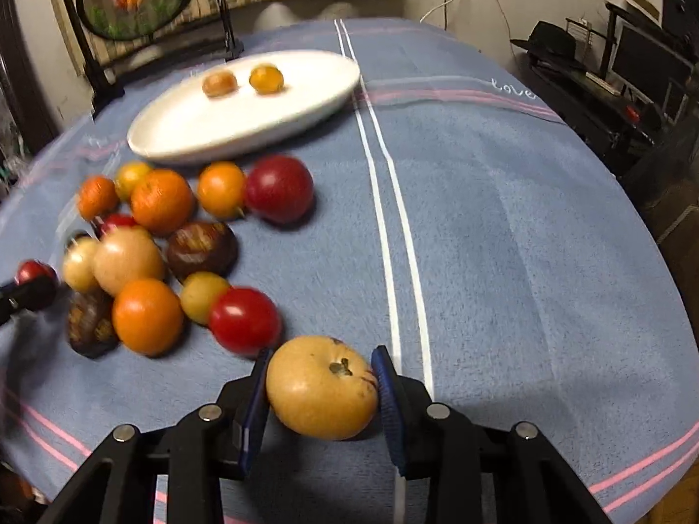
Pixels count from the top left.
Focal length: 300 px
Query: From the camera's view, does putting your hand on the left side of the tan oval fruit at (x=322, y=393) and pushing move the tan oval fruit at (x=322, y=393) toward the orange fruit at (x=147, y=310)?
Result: no
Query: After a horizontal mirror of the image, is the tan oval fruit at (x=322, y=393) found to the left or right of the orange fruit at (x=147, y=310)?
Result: left
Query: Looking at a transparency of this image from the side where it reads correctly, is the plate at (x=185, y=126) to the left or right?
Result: left
